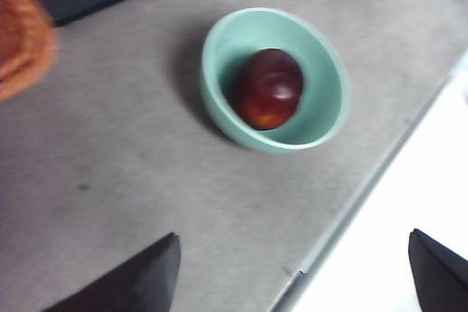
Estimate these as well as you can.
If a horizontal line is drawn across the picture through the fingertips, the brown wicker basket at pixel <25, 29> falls above it.
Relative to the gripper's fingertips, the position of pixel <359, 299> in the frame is lower.
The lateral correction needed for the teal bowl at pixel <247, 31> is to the left.
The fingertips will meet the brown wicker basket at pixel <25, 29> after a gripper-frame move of 0.151 m left, 0.050 m up and 0.132 m forward.
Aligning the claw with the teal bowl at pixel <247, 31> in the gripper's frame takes 0.041 m left and 0.038 m up.
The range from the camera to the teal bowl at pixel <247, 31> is 0.342 m.
